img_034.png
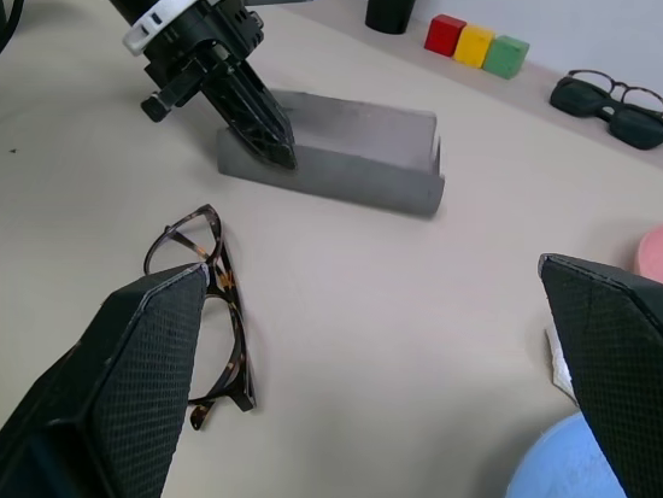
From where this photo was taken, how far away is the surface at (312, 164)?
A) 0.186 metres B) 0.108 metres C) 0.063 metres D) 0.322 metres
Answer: D
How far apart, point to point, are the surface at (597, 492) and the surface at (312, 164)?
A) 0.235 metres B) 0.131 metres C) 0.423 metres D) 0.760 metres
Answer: A
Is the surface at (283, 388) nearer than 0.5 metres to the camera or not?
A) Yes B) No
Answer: A
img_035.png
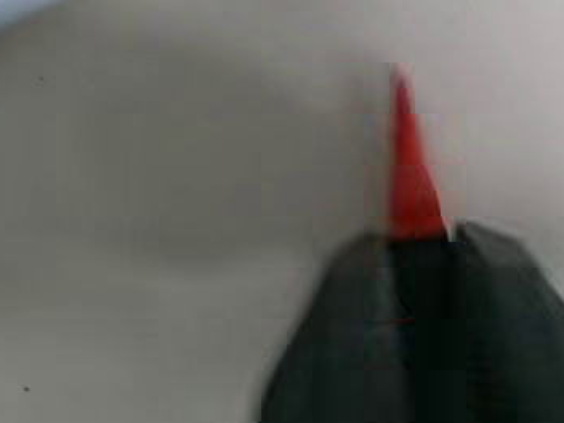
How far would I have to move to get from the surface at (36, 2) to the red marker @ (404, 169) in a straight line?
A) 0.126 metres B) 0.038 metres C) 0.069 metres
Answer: C
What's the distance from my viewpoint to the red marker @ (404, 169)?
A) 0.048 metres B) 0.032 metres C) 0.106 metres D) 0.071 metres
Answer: C
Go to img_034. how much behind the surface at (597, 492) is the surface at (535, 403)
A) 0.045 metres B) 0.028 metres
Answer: A
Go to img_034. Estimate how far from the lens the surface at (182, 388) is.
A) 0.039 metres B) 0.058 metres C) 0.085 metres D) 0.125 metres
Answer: C
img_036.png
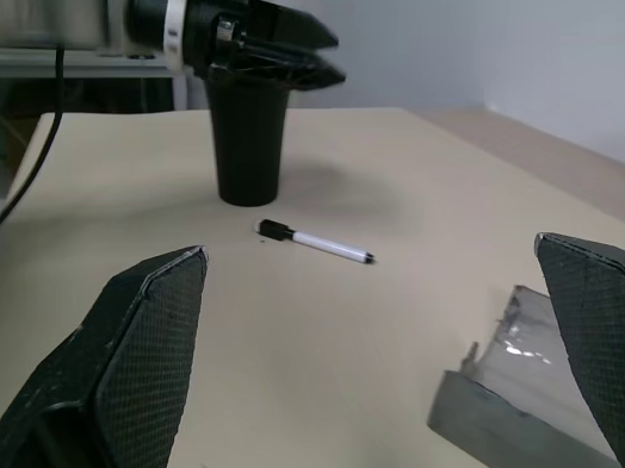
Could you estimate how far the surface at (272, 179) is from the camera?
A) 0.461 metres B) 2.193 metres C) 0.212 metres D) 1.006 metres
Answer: A
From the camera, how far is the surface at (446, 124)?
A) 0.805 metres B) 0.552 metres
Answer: A
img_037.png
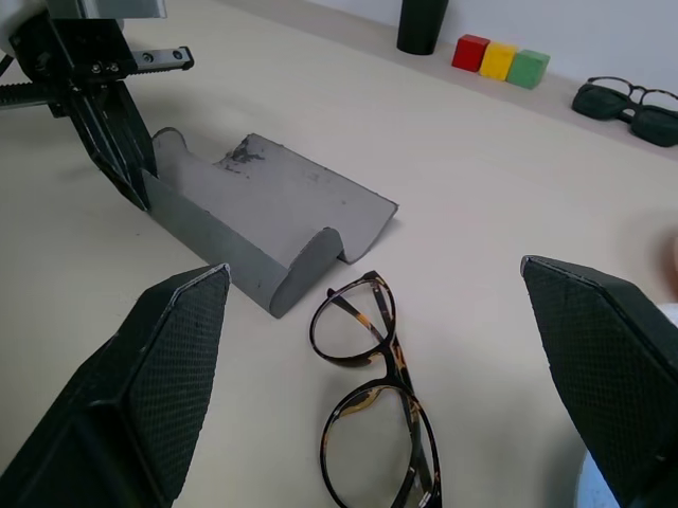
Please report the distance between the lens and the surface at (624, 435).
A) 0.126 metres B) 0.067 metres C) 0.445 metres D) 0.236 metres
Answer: B
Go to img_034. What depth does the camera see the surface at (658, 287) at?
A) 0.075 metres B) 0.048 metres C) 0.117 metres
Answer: A
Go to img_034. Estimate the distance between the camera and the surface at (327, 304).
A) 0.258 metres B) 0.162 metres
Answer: A
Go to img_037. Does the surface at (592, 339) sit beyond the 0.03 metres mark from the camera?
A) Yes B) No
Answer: A
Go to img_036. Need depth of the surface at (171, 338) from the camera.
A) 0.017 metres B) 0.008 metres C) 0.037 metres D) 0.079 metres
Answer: D
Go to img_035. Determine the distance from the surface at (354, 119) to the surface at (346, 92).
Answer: 0.005 metres
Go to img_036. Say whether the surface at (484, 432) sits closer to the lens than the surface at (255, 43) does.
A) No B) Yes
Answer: B
